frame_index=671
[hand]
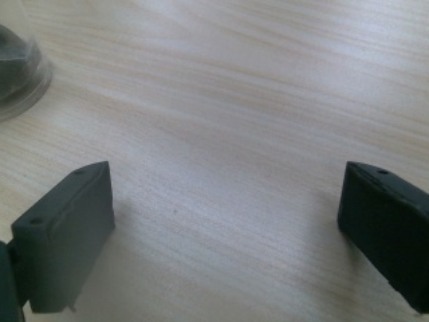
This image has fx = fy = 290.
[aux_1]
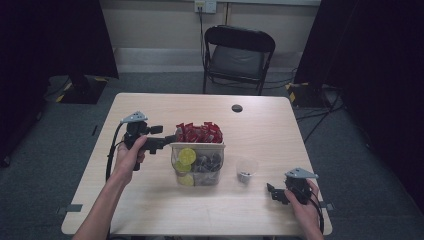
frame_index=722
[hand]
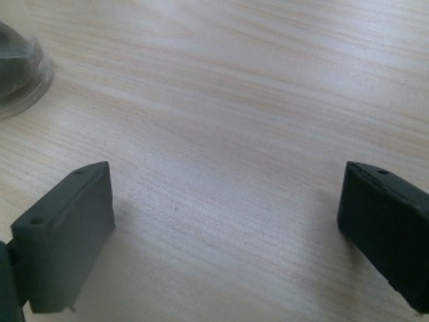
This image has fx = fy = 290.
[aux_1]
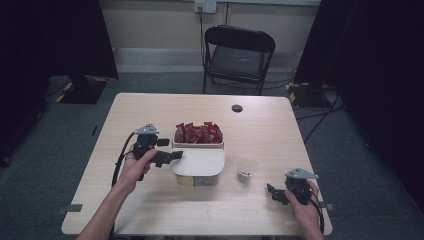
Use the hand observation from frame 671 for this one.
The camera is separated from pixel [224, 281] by 9.6 cm.
